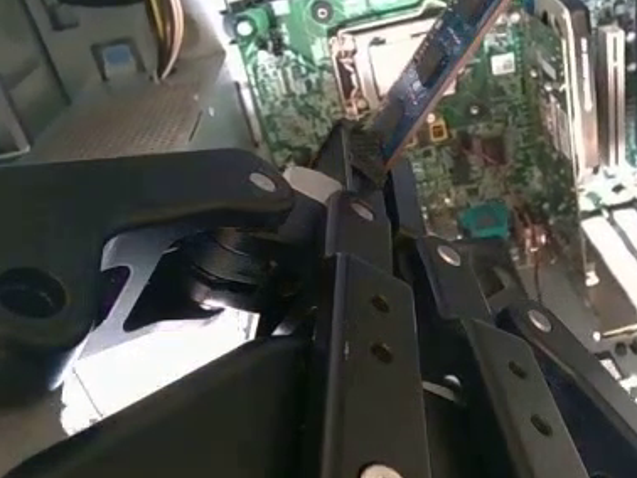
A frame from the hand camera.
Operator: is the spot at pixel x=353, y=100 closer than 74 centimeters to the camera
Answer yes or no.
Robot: Yes.
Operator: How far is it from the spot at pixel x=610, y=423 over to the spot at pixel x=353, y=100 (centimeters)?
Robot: ~30.4 centimeters.
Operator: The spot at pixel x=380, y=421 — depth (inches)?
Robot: ~2.8 inches.
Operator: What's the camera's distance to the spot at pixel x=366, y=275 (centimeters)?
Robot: ~9.5 centimeters.
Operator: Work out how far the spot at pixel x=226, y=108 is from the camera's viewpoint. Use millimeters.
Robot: ~352 millimeters.
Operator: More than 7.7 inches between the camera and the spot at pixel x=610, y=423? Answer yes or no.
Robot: No.
